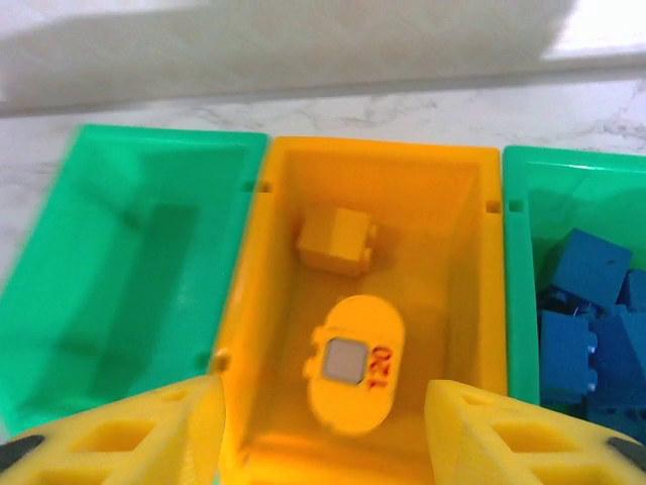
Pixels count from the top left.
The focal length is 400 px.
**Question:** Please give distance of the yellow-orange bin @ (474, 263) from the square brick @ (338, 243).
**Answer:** Close to 7.9 cm.

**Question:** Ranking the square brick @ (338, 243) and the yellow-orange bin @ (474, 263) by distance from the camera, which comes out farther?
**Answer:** The square brick is the farther one.

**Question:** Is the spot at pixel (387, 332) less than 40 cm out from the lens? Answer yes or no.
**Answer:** yes

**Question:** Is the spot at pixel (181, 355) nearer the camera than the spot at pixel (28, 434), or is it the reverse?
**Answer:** Pretty sure it's the spot at pixel (28, 434).

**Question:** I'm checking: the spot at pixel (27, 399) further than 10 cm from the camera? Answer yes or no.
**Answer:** yes

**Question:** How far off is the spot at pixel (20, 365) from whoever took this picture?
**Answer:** The camera is 20.5 cm from the spot at pixel (20, 365).

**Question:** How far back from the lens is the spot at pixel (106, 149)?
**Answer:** About 23.1 cm.

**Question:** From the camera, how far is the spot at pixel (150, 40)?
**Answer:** That's 30.8 cm.

